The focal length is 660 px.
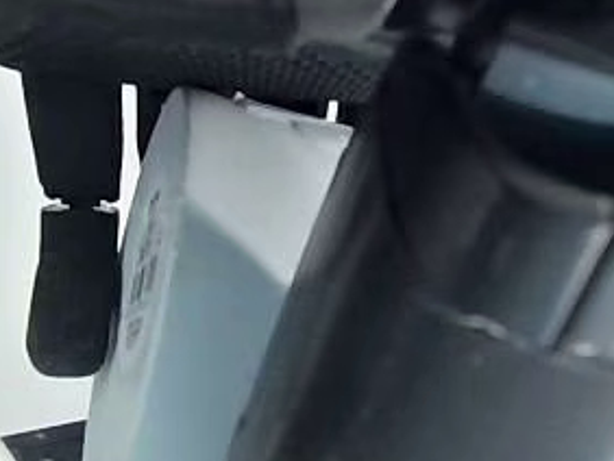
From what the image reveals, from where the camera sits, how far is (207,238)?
0.288 feet

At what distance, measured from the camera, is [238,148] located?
96 mm

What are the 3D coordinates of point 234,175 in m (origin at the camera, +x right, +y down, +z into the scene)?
(-0.010, -0.008, 0.093)

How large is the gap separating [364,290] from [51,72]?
2.91 inches

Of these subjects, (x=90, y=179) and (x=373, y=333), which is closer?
(x=373, y=333)

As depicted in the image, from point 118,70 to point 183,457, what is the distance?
56 mm

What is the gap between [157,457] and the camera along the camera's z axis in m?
0.087

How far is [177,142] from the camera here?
9.9 cm

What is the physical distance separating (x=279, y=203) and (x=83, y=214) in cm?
5.7

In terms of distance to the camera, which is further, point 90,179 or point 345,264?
point 90,179

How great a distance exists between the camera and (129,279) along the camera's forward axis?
0.381 ft

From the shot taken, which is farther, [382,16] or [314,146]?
[314,146]

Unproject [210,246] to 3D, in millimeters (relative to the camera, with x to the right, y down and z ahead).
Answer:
(-13, 2, 88)

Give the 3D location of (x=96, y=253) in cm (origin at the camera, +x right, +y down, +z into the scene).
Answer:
(-4.2, 0.5, 12.9)

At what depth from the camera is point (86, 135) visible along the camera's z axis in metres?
0.124

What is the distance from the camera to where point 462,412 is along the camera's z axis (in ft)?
0.179

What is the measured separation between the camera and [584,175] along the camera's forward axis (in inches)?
2.14

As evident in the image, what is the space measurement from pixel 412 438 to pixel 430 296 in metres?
0.013

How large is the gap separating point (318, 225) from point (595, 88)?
1.04 inches

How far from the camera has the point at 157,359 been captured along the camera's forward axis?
86 mm

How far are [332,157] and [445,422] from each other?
0.054 meters
